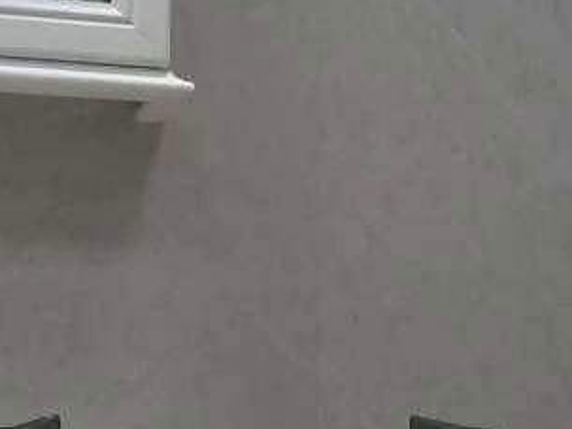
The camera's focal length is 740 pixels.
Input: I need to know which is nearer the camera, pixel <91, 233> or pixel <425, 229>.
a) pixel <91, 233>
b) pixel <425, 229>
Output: a) pixel <91, 233>
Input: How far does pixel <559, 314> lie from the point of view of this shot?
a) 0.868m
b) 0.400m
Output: a) 0.868m
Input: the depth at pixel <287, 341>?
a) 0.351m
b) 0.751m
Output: b) 0.751m
